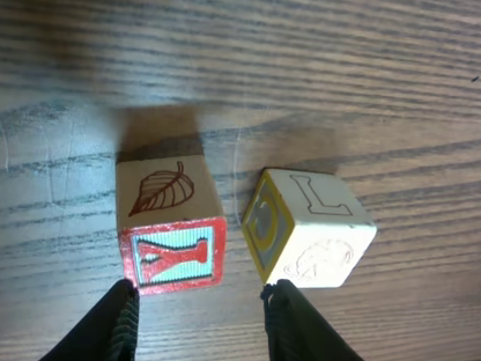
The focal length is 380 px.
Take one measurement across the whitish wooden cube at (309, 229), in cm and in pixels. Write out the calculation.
Actual size ≈ 4.5 cm
Opposite edges: (242, 221), (373, 237)
Size in the image = √((373 − 242)² + (237 − 221)²) = 132 px
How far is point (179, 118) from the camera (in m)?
0.116
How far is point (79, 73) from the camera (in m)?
0.102
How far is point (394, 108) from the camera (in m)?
0.128
